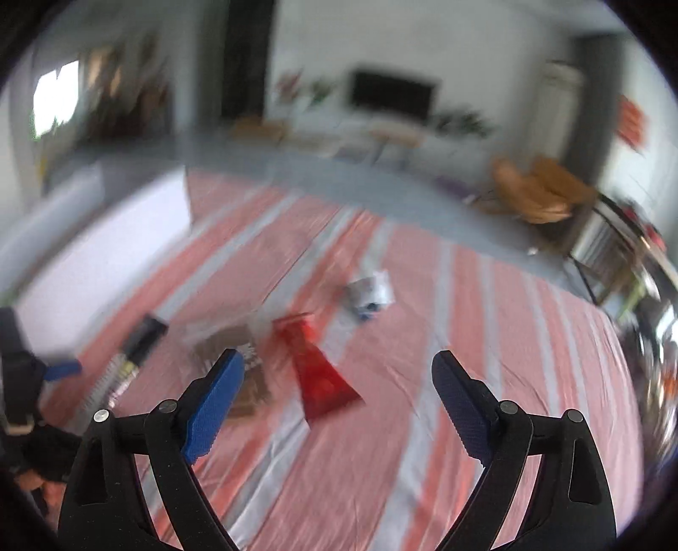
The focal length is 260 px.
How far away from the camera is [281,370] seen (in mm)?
232

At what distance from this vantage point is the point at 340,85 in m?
2.223

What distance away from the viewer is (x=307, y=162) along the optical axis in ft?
6.796

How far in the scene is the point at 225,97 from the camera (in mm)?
2555

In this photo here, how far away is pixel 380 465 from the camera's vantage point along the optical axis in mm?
178

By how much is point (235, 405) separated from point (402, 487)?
15.5 cm

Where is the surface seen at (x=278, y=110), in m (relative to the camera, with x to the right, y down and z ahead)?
(-0.650, -1.936, 2.481)

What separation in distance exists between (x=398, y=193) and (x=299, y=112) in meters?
1.590

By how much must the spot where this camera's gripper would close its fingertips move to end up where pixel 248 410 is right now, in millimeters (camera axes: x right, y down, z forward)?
(-69, 66, 51)

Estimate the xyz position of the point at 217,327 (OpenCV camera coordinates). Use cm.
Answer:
(-12.4, 4.9, 25.2)

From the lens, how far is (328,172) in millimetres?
1953

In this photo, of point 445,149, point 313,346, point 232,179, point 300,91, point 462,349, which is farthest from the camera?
point 300,91

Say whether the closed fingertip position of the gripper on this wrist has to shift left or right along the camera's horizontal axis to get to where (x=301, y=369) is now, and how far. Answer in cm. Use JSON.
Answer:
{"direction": "left", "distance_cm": 2.7}

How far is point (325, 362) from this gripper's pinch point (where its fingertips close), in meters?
0.074

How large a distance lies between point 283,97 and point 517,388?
10.621ft

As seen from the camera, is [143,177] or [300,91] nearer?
[143,177]

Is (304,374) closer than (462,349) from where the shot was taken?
Yes

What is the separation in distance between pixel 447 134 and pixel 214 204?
2594 millimetres

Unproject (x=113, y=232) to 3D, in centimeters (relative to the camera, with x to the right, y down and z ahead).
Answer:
(-27.0, -5.9, 22.9)

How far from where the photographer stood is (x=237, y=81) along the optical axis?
2370 mm

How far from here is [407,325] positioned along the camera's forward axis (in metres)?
0.291

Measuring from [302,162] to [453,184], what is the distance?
4.606 feet

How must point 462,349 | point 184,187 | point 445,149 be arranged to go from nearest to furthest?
point 462,349 < point 184,187 < point 445,149

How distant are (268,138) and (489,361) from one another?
2797 mm

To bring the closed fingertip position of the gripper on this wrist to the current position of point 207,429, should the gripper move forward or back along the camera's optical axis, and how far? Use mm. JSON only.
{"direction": "back", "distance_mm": 61}

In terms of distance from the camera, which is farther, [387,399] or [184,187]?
[184,187]

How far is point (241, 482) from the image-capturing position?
15.1 cm
